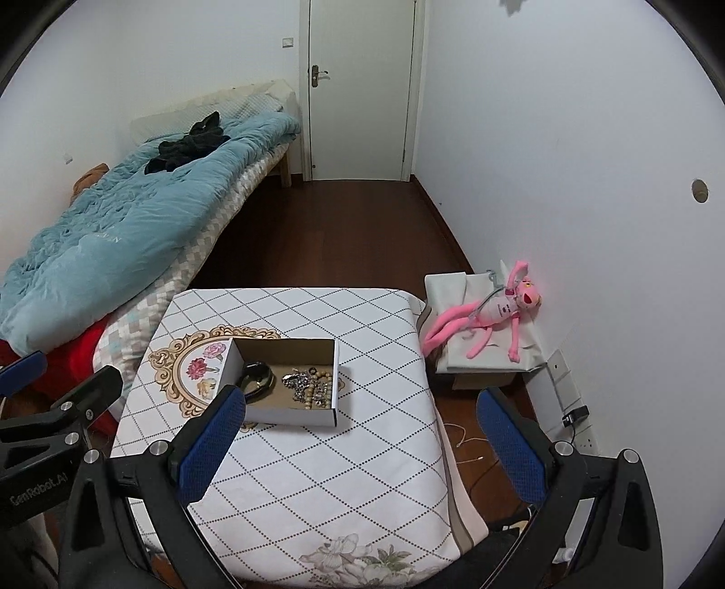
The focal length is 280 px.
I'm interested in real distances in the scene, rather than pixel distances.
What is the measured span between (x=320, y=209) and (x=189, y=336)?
1560mm

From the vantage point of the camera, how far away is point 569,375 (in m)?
0.62

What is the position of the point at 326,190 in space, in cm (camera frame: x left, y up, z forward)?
(26.8, 96.5, 213.1)

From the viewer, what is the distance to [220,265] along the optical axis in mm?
1401

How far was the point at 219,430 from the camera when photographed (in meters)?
0.08

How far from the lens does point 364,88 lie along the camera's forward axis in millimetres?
1682

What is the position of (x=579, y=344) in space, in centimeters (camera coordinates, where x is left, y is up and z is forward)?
(-60.0, -9.8, 58.6)

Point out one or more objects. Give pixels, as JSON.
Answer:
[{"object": "bangle", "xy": [258, 378]}]

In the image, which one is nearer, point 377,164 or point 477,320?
point 477,320

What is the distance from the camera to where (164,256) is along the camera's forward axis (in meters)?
0.61

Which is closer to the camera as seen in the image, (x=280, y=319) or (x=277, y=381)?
(x=277, y=381)

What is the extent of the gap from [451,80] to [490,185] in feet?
2.65

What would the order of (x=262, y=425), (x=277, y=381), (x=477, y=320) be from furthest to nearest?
1. (x=477, y=320)
2. (x=277, y=381)
3. (x=262, y=425)

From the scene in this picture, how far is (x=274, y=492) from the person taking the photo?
0.33 meters

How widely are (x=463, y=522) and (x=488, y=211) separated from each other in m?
1.15

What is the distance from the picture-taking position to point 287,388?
450mm

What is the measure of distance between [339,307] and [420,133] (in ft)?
6.47

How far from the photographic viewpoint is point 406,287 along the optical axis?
1340 millimetres
